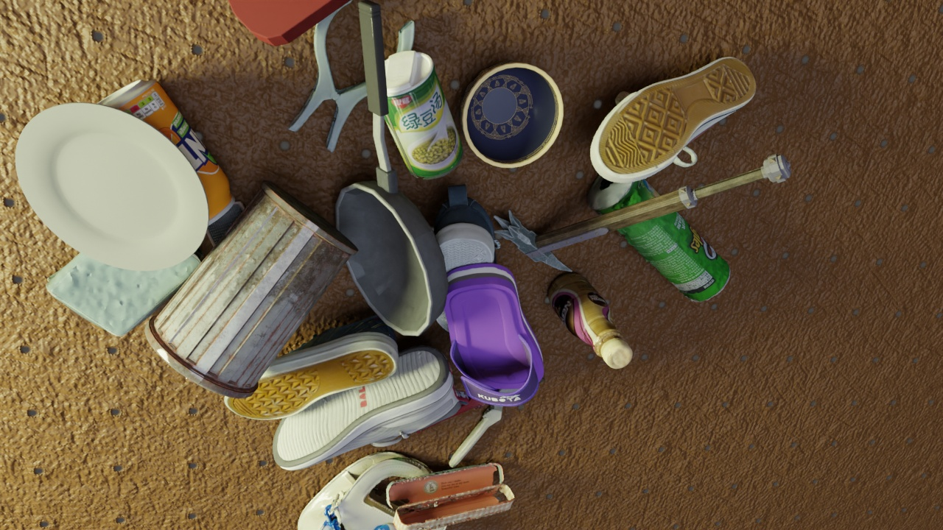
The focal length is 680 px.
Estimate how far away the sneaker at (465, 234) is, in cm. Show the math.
Edges: (452, 185), (473, 263)
True size parallel to the image plane: about 9.7 cm
Size in pixels = sqrt((473 - 452)^2 + (263 - 185)^2) = 81 px
Depth = focal length * true size / size in pixels = 680 * 9.7 / 81 = 81.4 cm
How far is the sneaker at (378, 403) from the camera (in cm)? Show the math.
Edges: (273, 458), (451, 372)
True size parallel to the image plane: about 25.6 cm
Size in pixels = sqrt((451 - 273)^2 + (458 - 372)^2) = 198 px
Depth = focal length * true size / size in pixels = 680 * 25.6 / 198 = 87.9 cm
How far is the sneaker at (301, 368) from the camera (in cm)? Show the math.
Edges: (225, 405), (393, 339)
True size parallel to the image plane: about 21.9 cm
Size in pixels = sqrt((393 - 225)^2 + (405 - 339)^2) = 180 px
Depth = focal length * true size / size in pixels = 680 * 21.9 / 180 = 82.7 cm
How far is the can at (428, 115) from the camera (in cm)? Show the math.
Edges: (395, 53), (440, 177)
True size parallel to the image plane: about 13.8 cm
Size in pixels = sqrt((440 - 395)^2 + (177 - 53)^2) = 132 px
Depth = focal length * true size / size in pixels = 680 * 13.8 / 132 = 71.1 cm
